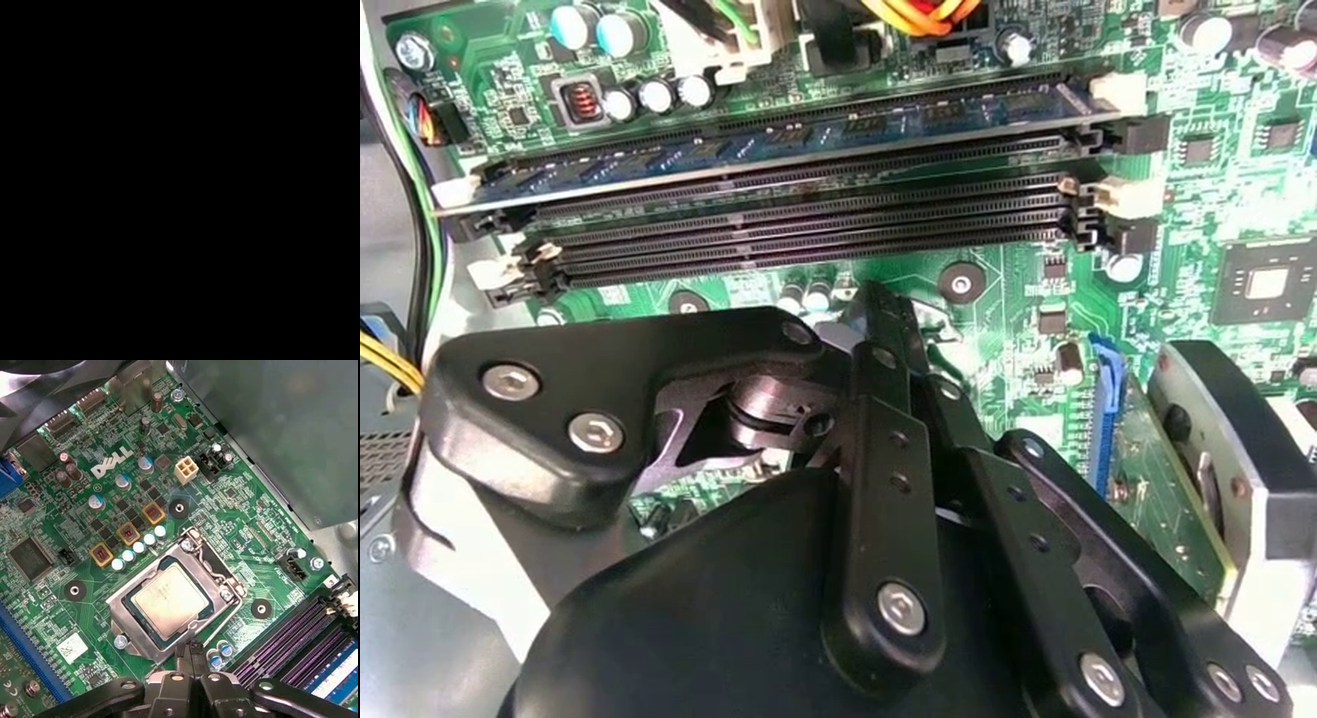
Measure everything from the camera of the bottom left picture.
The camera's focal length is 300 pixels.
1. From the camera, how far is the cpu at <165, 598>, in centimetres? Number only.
16.1
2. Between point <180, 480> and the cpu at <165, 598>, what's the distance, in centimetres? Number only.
6.9
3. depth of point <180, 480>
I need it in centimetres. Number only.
17.4
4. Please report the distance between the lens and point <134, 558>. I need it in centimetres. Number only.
16.4
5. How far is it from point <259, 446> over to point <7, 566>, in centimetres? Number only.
15.9
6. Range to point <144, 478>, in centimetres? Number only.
17.5
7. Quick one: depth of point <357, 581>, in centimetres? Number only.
18.8
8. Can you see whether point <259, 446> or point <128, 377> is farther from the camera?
point <259, 446>
